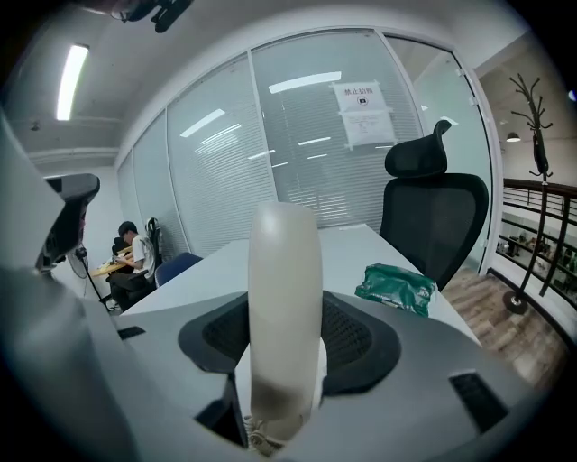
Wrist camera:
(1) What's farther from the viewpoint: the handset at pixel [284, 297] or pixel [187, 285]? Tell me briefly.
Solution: Of the two, the handset at pixel [284, 297] and pixel [187, 285], the farther is pixel [187, 285].
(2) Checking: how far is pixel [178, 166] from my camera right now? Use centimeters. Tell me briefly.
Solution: Pixel [178, 166] has a depth from the camera of 101.6 centimeters.
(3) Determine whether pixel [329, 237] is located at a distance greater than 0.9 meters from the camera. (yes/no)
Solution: No
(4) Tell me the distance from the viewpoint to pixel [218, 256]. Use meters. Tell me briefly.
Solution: From the viewpoint of this photo, pixel [218, 256] is 0.751 meters away.
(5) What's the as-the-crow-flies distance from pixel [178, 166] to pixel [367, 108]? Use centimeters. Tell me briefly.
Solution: The estimated distance from pixel [367, 108] to pixel [178, 166] is 157.0 centimeters.
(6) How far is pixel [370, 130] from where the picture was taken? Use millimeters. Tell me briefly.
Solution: The range from the camera to pixel [370, 130] is 652 millimeters.
